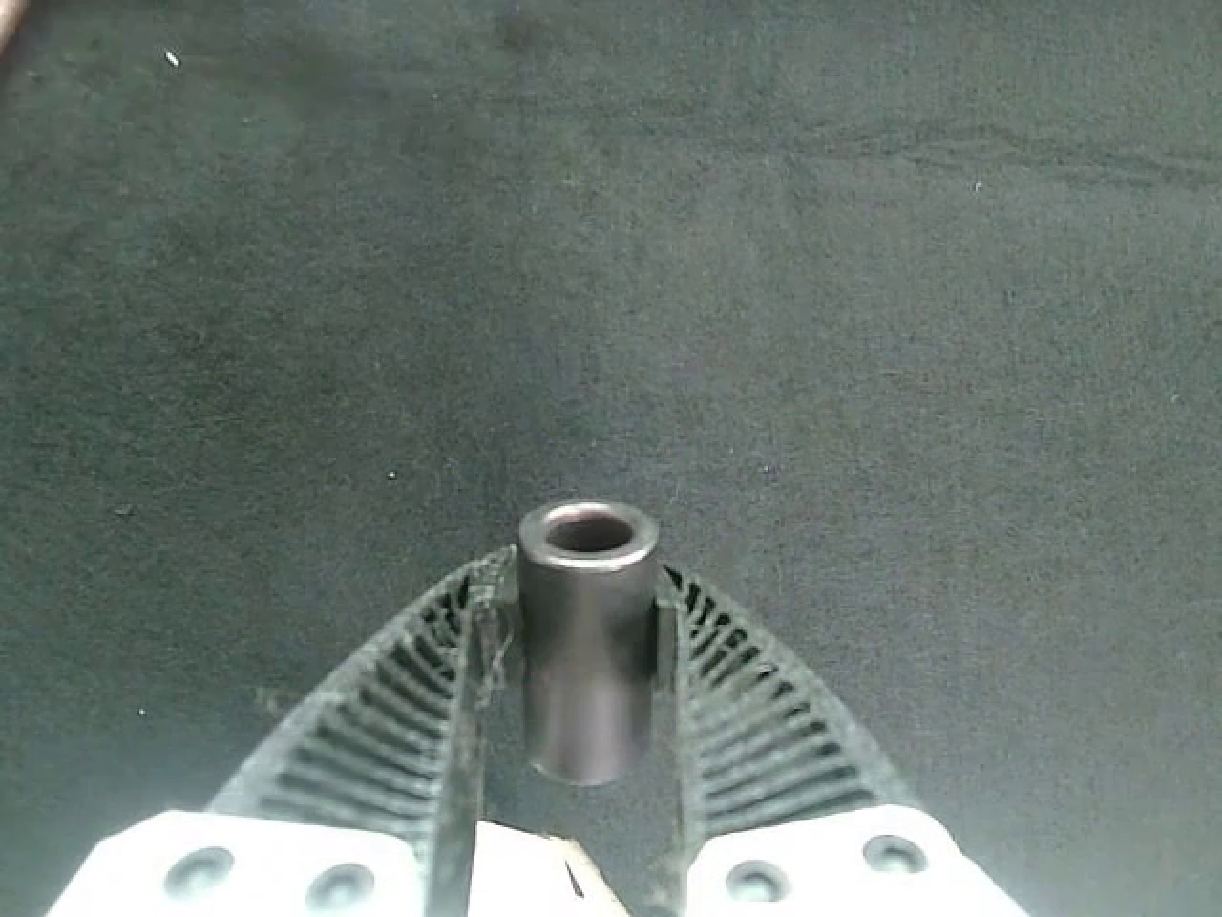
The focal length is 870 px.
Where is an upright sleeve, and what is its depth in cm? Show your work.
Pixel: (590, 661)
Endpoints: (589, 501), (589, 786)
Span in pixels = 786 - 501 = 285 px
Physical span ≈ 4.3 cm
Depth = focal length · physical span / span in pixels = 870 · 4.3 / 285 = 13.1 cm
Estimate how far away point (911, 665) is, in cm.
25.1
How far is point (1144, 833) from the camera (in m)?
0.254
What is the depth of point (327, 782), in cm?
8.7
